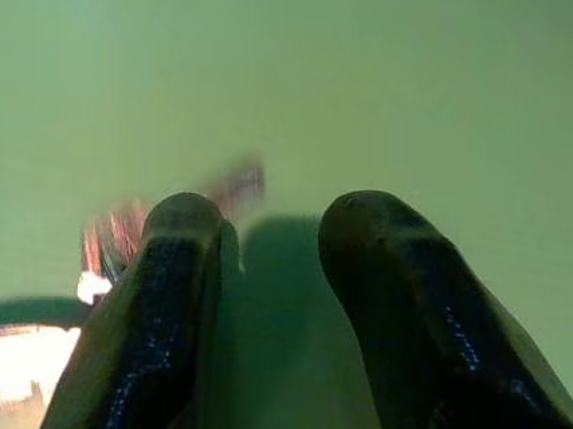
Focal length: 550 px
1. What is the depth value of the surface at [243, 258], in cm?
It's 11.8 centimetres away.
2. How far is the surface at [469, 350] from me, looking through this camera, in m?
0.063 metres from the camera.
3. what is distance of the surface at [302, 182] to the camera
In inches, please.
Its depth is about 5.0 inches.
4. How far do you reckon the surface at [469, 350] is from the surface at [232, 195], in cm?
Somewhere around 7.1 centimetres.
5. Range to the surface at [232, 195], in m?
Roughly 0.123 metres.
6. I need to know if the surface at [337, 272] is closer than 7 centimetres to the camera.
no
